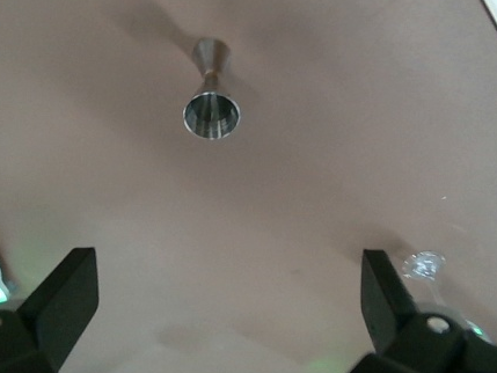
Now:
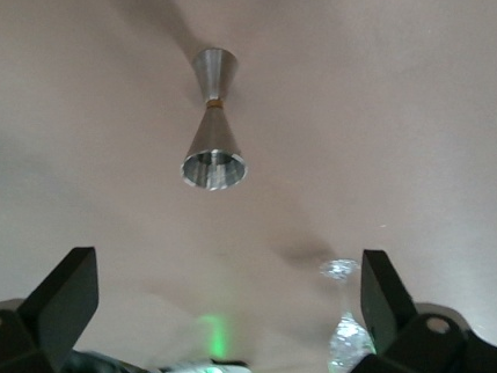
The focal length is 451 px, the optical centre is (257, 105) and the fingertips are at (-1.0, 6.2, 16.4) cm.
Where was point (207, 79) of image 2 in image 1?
[204, 63]
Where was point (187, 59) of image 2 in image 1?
[187, 57]
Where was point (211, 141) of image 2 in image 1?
[204, 90]
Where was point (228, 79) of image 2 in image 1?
[222, 59]
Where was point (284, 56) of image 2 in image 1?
[264, 29]
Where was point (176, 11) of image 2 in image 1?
[165, 14]
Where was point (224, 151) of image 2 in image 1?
[215, 93]
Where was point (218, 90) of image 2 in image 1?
[213, 67]
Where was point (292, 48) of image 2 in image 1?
[268, 19]
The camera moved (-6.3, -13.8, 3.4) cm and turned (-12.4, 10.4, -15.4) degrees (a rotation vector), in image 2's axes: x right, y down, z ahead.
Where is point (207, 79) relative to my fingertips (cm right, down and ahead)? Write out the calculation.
Match in image 1: (204, 63)
Lens distortion: small
Corrected for the turn = (204, 63) rotated by (12.4, -10.4, 15.4) degrees = (142, -67)
Disparity in y = -67 − 79 = -146 px
Pixels from centre = -67 − 105 = -172 px
Depth = (focal length × move down − pixels from centre × move ahead) ÷ disparity = (451 × (-13.8) − (-172) × 3.4) ÷ (-146) = (-6223.8 − (-584.8)) ÷ (-146) = -5639 ÷ (-146) = 38.6 cm
Right of the camera = (x − centre x) × depth ÷ focal length = (207 − 257) × 38.6 ÷ 451 = -4.3 cm
Down from the camera = (y − centre y) × depth ÷ focal length = (79 − 105) × 38.6 ÷ 451 = -2.2 cm
Offset = (right, down, depth) − fingertips = (-4.3, -2.2, 38.6) − (-1.0, 6.2, 16.4) = (-3.3, -8.4, 22.2) cm
Between the fingers? no
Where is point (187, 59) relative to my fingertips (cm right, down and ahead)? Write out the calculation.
Match in image 1: (187, 57)
Lens distortion: small
Corrected for the turn = (187, 57) rotated by (12.4, -10.4, 15.4) degrees = (125, -80)
Disparity in y = -80 − 59 = -139 px
Pixels from centre = -80 − 105 = -185 px
Depth = (focal length × move down − pixels from centre × move ahead) ÷ disparity = (451 × (-13.8) − (-185) × 3.4) ÷ (-139) = (-6223.8 − (-629)) ÷ (-139) = -5594.8 ÷ (-139) = 40.3 cm
Right of the camera = (x − centre x) × depth ÷ focal length = (187 − 257) × 40.3 ÷ 451 = -6.3 cm
Down from the camera = (y − centre y) × depth ÷ focal length = (59 − 105) × 40.3 ÷ 451 = -4.1 cm
Offset = (right, down, depth) − fingertips = (-6.3, -4.1, 40.3) − (-1.0, 6.2, 16.4) = (-5.3, -10.3, 23.9) cm
Between the fingers? no
